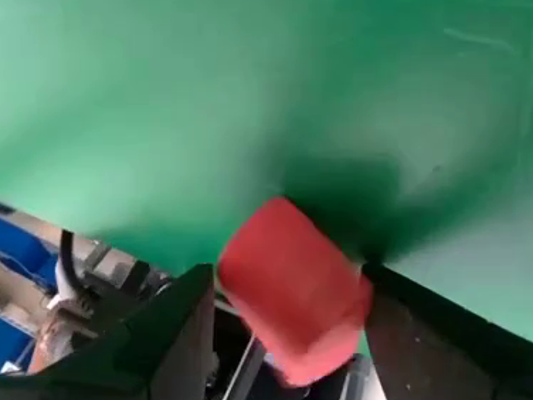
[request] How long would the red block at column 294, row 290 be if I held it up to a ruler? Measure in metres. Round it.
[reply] 0.04
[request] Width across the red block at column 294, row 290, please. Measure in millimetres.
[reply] 27
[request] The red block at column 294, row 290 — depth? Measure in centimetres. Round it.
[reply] 10
